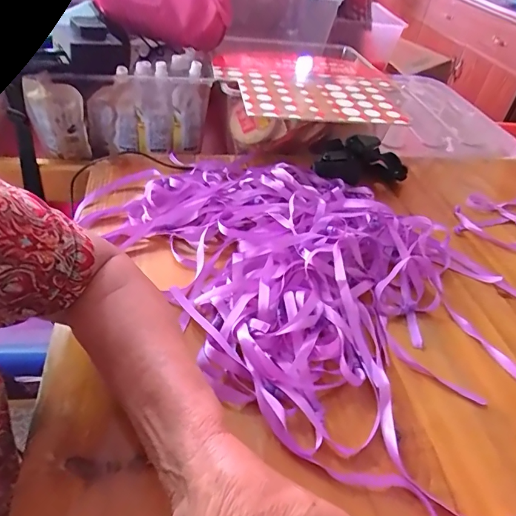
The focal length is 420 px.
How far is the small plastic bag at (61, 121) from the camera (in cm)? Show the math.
Opposite edges: (47, 73), (62, 158)
Physical size: about 13.3 cm
Size in the image = sqrt((62 - 47)^2 + (158 - 73)^2) = 86 px
Distance from the camera = focal length * physical size / size in the image = 420 * 13.3 / 86 = 65.0 cm
